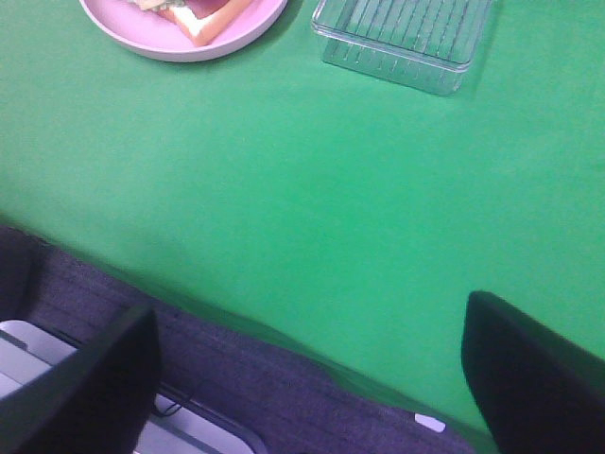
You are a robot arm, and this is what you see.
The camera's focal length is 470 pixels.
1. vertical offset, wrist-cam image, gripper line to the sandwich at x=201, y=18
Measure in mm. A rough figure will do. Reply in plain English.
You need 81 millimeters up.
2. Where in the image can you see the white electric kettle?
I'd need a view that shows the white electric kettle, and this one doesn't.
